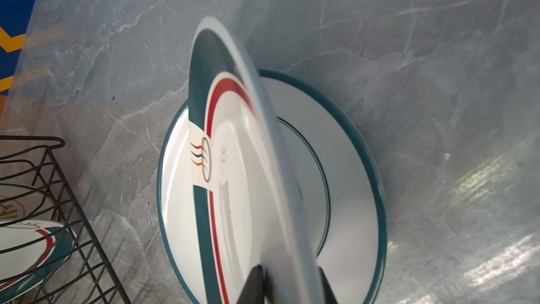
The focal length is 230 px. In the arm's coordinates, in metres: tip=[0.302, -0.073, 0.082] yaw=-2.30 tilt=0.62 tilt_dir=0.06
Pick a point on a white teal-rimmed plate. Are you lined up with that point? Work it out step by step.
White teal-rimmed plate: pixel (348, 177)
Spot straight below the gripper: (328, 227)
Gap right in the picture ≈ 0.013 m
Gap up in the picture ≈ 0.030 m
Picture right, in the arm's axes = (cos(yaw), sin(yaw)) = (cos(-2.30), sin(-2.30)) = (-0.666, -0.746)
Picture up, in the arm's axes = (-sin(yaw), cos(yaw)) = (0.746, -0.666)
Move = gap right × picture right + gap up × picture up = 0.013 × (-0.666, -0.746) + 0.030 × (0.746, -0.666) = (0.014, -0.030) m
Goal = tip + move = (0.302, -0.073) + (0.014, -0.030) = (0.316, -0.103) m
Length of the move = √(0.014² + (-0.030)²) = 0.033 m
Lined up (within 0.02 m)? 0.033 ≥ 0.02, so no
